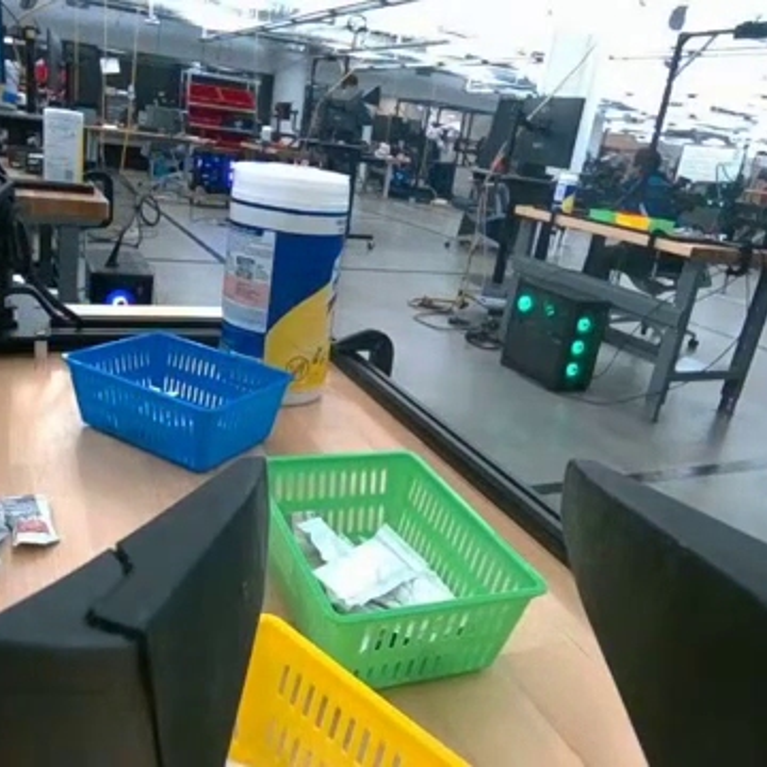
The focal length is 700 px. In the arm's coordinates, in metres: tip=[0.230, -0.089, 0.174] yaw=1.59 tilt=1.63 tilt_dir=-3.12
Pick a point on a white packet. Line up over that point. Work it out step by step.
White packet: at (26, 508)
Going straight down, the gripper lands: below the image
Offset right in the image ≈ -0.188 m
Offset up in the image ≈ 0.306 m
Image right, in the arm's axes = (cos(yaw), sin(yaw)) = (cos(1.59), sin(1.59)) = (-0.019, 1.000)
Image up, in the arm's axes = (-sin(yaw), cos(yaw)) = (-1.000, -0.019)
Move = offset right · image right + offset up · image up = -0.188 · (-0.019, 1.000) + 0.306 · (-1.000, -0.019) = (-0.302, -0.194) m
Target = tip + move = (0.230, -0.089) + (-0.302, -0.194) = (-0.072, -0.283) m
Distance to move = √((-0.302)² + (-0.194)²) = 0.359 m
Already lined up (within 0.02 m)? 0.359 ≥ 0.02, so no
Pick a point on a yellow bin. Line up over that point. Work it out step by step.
Yellow bin: at (314, 721)
Going straight down, the gripper lands: below the image
Offset right in the image ≈ 0.002 m
Offset up in the image ≈ 0.118 m
Image right, in the arm's axes = (cos(yaw), sin(yaw)) = (cos(1.59), sin(1.59)) = (-0.019, 1.000)
Image up, in the arm's axes = (-sin(yaw), cos(yaw)) = (-1.000, -0.019)
Move = offset right · image right + offset up · image up = 0.002 · (-0.019, 1.000) + 0.118 · (-1.000, -0.019) = (-0.118, 0.000) m
Target = tip + move = (0.230, -0.089) + (-0.118, 0.000) = (0.112, -0.089) m
Distance to move = √((-0.118)² + 0.000²) = 0.118 m
Already lined up (within 0.02 m)? 0.118 ≥ 0.02, so no
